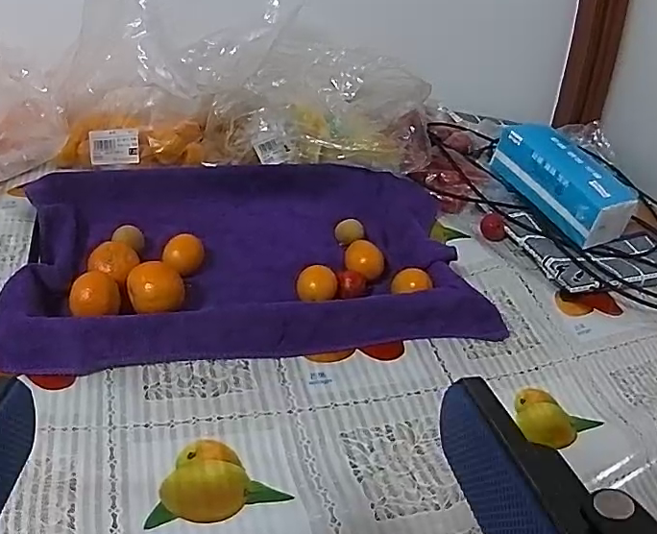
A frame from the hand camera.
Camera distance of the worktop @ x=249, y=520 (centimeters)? About 31.4 centimeters
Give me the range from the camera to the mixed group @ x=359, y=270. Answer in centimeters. About 48.7 centimeters
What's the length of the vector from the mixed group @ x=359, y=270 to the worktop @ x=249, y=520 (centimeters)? About 23.4 centimeters
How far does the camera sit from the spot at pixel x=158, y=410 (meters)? About 0.370 meters
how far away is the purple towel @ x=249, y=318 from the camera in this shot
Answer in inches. About 16.0 inches
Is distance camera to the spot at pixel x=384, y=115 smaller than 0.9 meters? Yes
